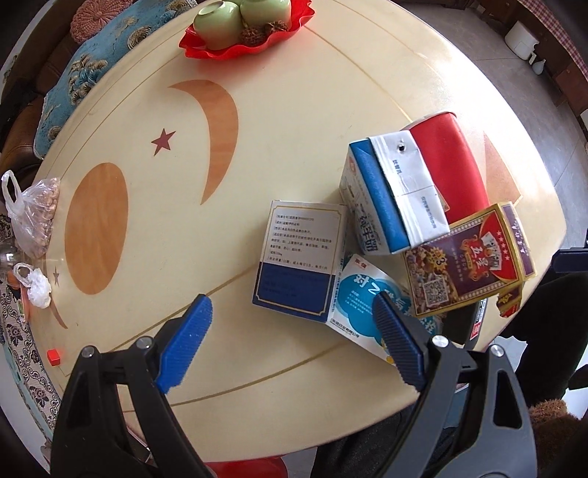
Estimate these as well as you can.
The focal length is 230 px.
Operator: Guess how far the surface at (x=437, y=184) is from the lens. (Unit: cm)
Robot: The depth is 14.5 centimetres.
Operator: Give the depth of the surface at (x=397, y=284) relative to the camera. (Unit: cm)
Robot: 16.4 centimetres, roughly.
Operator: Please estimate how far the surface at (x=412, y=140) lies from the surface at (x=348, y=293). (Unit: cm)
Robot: I get 11.8 centimetres.
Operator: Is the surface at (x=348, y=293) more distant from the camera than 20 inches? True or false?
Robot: False.
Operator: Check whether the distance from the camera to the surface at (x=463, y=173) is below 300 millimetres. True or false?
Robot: True.
